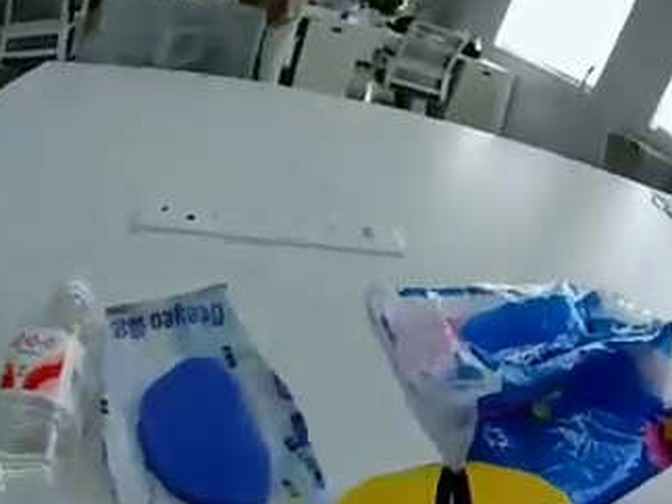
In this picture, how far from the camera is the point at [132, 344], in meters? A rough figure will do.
Approx. 0.28 m.
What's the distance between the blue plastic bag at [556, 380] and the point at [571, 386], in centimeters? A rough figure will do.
Approx. 1 cm.
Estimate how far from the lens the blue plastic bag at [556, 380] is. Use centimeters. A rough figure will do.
Approx. 13 cm.
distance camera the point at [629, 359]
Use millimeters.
Approx. 150 mm.
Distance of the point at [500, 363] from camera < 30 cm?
Yes.
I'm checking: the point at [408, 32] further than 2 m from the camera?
Yes.
